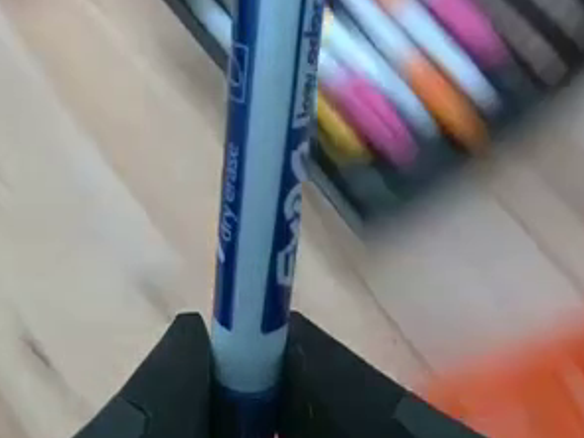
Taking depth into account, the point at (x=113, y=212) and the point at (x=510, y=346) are 6.6 inches apart.
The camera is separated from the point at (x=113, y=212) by 10.8 inches.
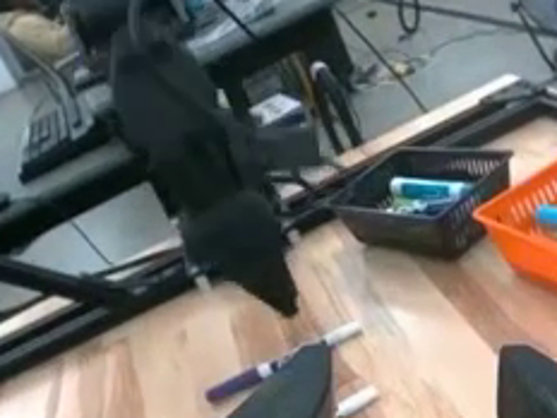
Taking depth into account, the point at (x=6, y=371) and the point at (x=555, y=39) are 128.1 inches apart.
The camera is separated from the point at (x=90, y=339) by 32.9 inches.
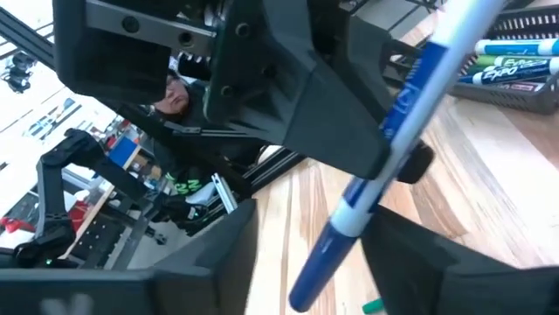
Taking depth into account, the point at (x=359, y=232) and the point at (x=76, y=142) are 31.5 inches apart.
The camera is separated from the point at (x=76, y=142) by 27.1 inches.
